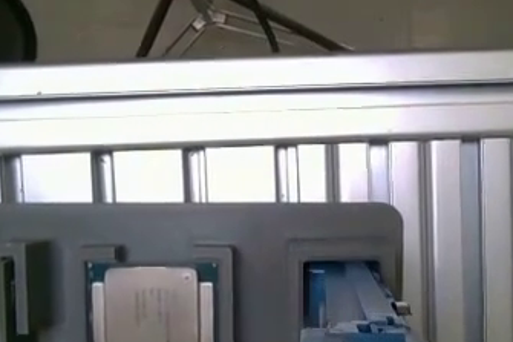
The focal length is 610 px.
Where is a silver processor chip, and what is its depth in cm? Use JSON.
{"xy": [150, 301], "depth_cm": 24.3}
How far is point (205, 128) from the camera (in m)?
0.26
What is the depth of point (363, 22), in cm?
106.5
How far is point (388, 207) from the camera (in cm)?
25.8
